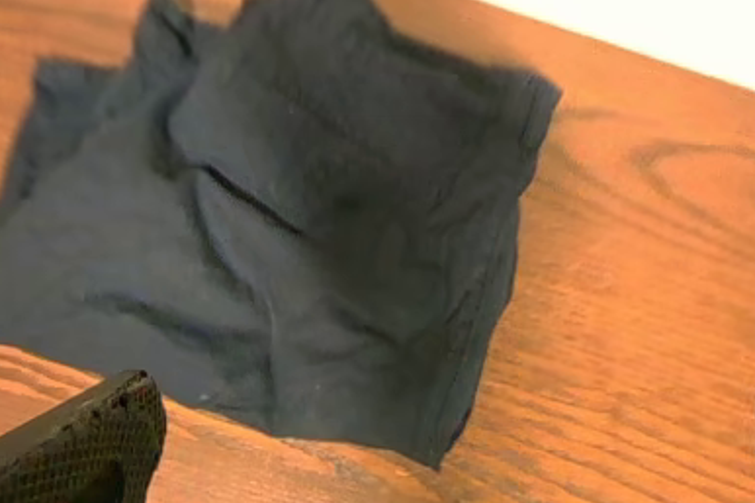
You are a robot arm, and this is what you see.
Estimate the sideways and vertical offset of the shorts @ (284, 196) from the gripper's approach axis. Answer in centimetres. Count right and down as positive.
-10.2, 9.6
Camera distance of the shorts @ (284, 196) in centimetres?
36.1
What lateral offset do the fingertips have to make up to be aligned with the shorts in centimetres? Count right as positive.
-10.2
